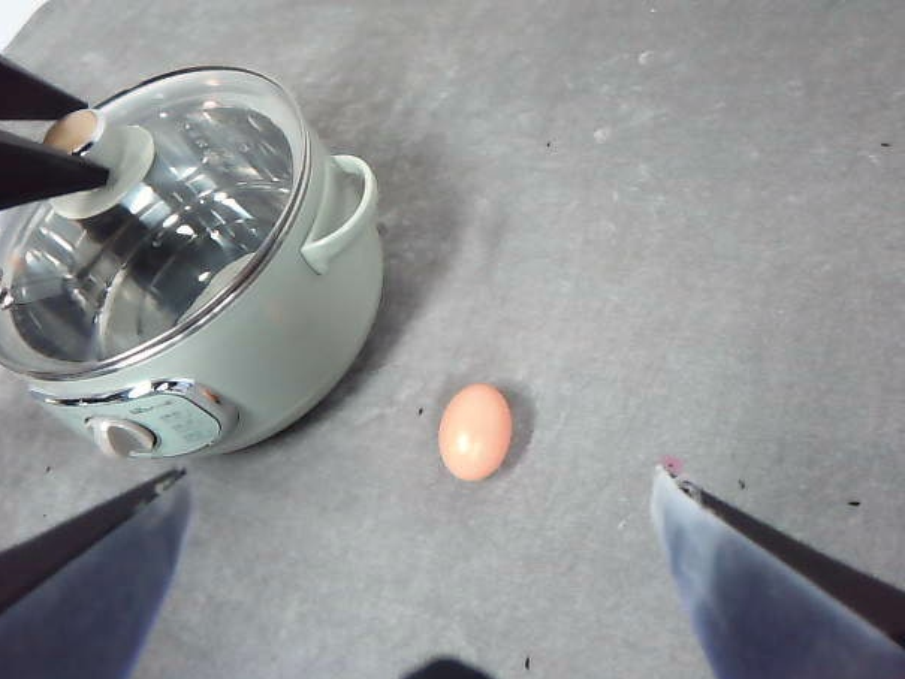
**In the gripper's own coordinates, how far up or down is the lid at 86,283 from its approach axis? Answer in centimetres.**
The TCP, moving up or down in the end effector's frame to center on the lid at 86,283, needs to go 5.1 cm down.

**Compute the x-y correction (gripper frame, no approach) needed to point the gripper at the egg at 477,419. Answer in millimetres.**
The gripper should go 23 mm to the right and 101 mm down.

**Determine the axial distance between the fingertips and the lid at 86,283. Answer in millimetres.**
Around 345 mm to go.

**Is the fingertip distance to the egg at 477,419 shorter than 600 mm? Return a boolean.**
true

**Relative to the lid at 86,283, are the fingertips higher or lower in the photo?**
In the photo, the fingertips appear lower than the lid at 86,283.

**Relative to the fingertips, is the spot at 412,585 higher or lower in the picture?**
The spot at 412,585 is lower in the picture.

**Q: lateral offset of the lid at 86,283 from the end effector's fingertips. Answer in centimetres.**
Something like 24.5 cm to the left.

